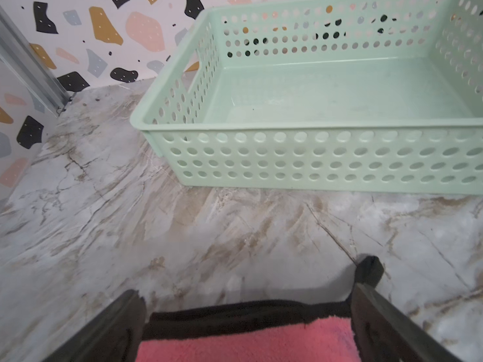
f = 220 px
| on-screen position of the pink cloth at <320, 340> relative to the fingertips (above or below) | Below. |
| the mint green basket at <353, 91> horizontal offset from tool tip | Right by 13.6 cm. |
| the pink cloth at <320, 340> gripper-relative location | Right by 4.0 cm, down by 4.7 cm, forward by 0.7 cm. |
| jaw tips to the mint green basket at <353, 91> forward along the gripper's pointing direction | 23.5 cm. |
